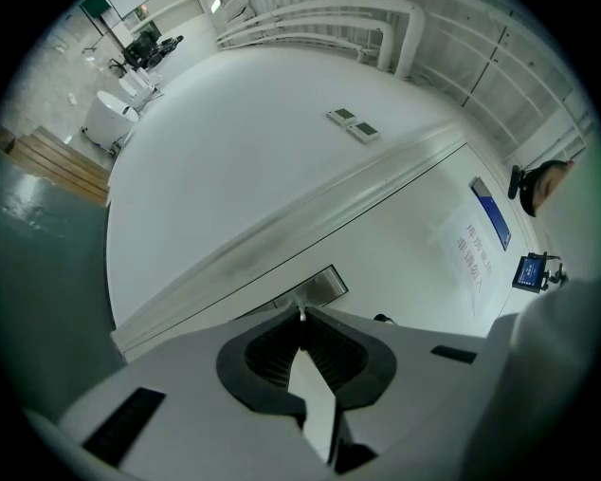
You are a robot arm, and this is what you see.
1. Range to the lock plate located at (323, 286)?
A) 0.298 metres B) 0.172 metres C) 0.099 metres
A) 0.298 metres
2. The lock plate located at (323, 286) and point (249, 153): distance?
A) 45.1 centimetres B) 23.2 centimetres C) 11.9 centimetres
A) 45.1 centimetres
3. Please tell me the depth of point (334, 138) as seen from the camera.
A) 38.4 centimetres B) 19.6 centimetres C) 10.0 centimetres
A) 38.4 centimetres
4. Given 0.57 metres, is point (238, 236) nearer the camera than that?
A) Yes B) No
A) Yes
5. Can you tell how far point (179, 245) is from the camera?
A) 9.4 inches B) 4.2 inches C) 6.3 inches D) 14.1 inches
D) 14.1 inches
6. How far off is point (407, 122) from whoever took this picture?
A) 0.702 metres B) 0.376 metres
B) 0.376 metres
